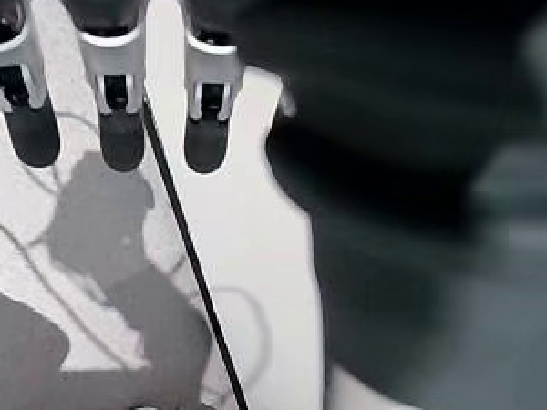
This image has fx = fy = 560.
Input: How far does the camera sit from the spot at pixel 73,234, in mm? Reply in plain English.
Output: The spot at pixel 73,234 has a depth from the camera of 714 millimeters.
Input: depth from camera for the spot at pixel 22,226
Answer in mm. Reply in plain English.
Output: The depth of the spot at pixel 22,226 is 672 millimeters.
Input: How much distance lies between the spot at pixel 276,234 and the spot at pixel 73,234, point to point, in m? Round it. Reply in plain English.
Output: The real-world distance between the spot at pixel 276,234 and the spot at pixel 73,234 is approximately 0.27 meters.
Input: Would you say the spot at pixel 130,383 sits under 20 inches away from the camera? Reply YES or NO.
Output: NO
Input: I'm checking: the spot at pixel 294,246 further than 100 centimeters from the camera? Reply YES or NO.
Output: NO
